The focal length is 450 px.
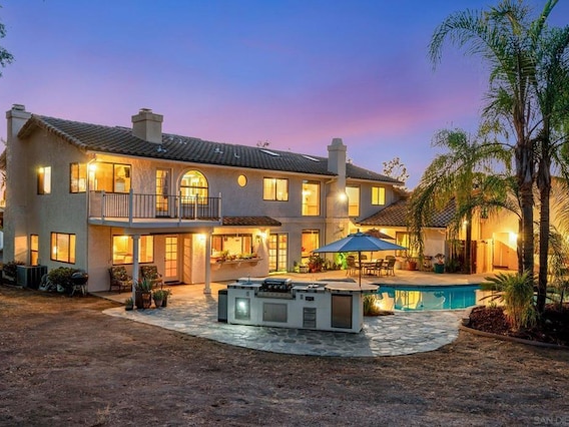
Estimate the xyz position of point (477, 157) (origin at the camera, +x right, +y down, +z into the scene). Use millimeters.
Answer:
(5158, -1487, 12040)

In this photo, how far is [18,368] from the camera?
832cm

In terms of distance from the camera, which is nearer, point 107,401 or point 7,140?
point 107,401

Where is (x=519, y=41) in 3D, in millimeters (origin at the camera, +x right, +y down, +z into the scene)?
(5747, -4203, 11004)

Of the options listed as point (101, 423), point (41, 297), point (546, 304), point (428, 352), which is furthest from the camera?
point (41, 297)

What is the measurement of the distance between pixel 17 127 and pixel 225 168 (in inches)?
375

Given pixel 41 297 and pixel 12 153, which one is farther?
pixel 12 153

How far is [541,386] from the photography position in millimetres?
7524

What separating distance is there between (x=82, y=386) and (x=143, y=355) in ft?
6.75

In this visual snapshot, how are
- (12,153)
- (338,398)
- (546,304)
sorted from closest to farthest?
(338,398) → (546,304) → (12,153)

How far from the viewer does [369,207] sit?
92.9ft

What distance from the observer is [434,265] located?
2404 cm

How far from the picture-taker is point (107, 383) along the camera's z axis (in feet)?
24.7

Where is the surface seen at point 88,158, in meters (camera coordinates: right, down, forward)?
(-7.35, -2.05, 17.02)

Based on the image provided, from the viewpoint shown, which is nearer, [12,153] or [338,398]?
[338,398]

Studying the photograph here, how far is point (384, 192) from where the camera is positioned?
2946 centimetres

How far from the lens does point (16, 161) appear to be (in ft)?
67.8

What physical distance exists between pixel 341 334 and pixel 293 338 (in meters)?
1.29

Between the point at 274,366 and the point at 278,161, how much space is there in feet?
56.8

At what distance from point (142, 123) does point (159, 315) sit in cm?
983

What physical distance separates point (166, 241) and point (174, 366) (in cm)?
1112

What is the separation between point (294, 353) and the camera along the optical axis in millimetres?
9678

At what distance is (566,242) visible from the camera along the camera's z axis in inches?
575
